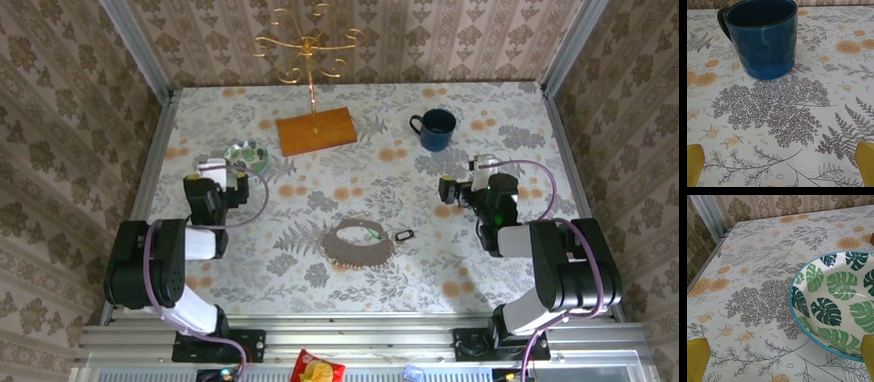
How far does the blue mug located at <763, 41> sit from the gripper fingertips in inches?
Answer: 4.8
